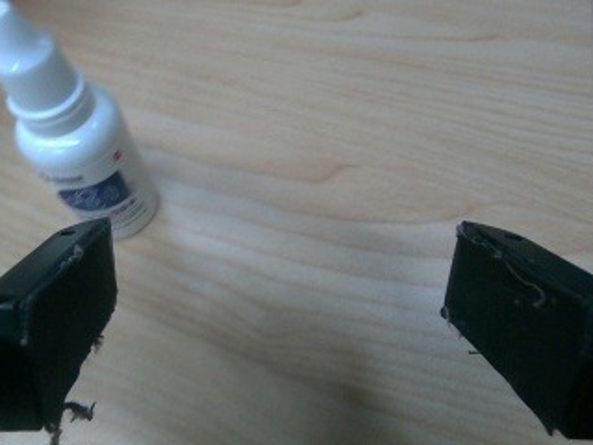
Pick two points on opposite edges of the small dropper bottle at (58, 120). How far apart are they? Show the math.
Real span ≈ 2.8 cm
Endpoints: (21, 153), (98, 86)
Span in the image = sqrt((98 - 21)^2 + (153 - 86)^2) = 102 px
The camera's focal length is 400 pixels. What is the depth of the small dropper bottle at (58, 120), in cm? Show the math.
Distance = focal length * real span / span in the image = 400 * 2.8 / 102 = 11.0 cm
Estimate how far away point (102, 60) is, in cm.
20.0
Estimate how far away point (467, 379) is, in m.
0.123
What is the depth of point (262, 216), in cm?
15.4
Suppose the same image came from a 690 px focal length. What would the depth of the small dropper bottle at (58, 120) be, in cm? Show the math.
Distance = focal length * real span / span in the image = 690 * 2.8 / 102 = 18.9 cm
